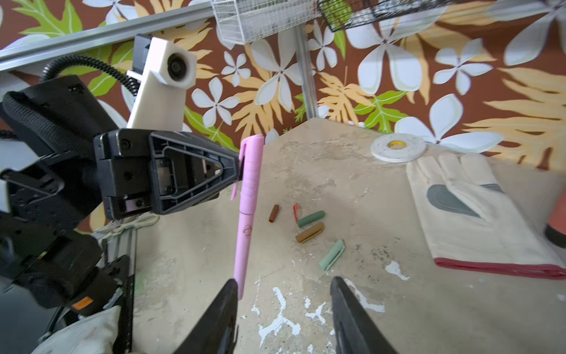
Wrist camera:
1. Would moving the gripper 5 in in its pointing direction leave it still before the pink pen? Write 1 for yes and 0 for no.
0
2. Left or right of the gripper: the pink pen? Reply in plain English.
Easy: left.
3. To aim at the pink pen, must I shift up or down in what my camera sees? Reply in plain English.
Direction: up.
